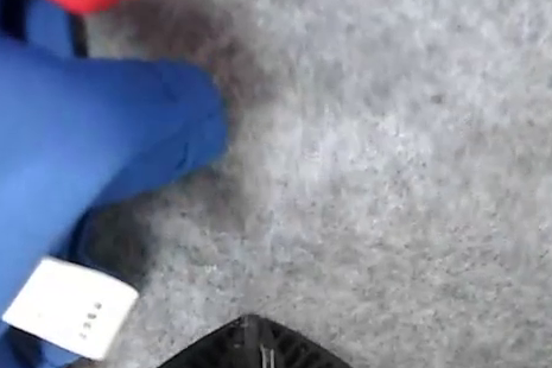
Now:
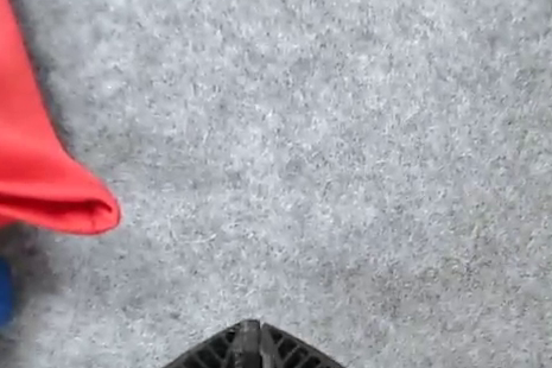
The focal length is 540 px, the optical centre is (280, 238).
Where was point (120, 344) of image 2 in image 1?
[371, 155]
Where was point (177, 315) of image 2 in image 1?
[442, 97]
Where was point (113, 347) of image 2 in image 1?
[362, 160]
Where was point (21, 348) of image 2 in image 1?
[247, 185]
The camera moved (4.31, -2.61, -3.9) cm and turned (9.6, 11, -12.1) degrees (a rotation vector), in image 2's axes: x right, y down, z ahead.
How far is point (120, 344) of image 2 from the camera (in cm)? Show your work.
Same point in image 1: (371, 155)
Lens distortion: small
Corrected for the turn = (371, 155) rotated by (-9.6, -11, 12.1) degrees = (272, 256)
Parallax in x = 272 - 120 = 152 px
Pixels from centre = 272 - 280 = -8 px
Depth = (focal length * move right - pixels from centre * move ahead) / parallax = (540 * 4.31 - (-8) * (-3.9)) / 152 = (2327.4 - 31.2) / 152 = 2296.2 / 152 = 15.1 cm
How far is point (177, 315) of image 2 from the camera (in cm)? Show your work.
Same point in image 1: (442, 97)
Lens distortion: small
Corrected for the turn = (442, 97) rotated by (-9.6, -11, 12.1) degrees = (347, 218)
Parallax in x = 347 - 177 = 170 px
Pixels from centre = 347 - 280 = 67 px
Depth = (focal length * move right - pixels from centre * move ahead) / parallax = (540 * 4.31 - 67 * (-3.9)) / 170 = (2327.4 - (-261.3)) / 170 = 2588.7 / 170 = 15.2 cm
